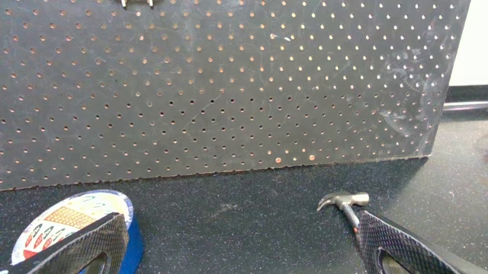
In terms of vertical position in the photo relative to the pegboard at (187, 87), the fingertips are further down.
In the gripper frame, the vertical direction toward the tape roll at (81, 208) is down.
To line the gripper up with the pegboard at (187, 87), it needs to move 2.9 inches left.
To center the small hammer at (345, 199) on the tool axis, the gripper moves 4.7 inches right and 5.2 inches down.
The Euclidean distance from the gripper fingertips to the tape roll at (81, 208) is 8.5 inches.
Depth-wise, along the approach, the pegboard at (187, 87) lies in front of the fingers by 8.9 inches.
